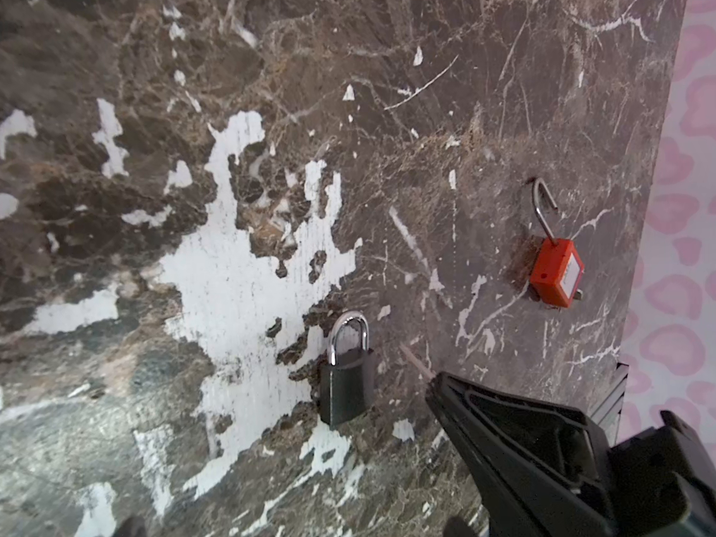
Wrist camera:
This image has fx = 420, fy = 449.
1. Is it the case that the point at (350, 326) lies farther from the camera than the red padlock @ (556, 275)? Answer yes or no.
no
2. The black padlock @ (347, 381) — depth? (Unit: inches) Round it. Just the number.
8
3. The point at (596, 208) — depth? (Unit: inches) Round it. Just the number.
19
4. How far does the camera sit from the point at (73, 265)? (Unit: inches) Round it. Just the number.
5
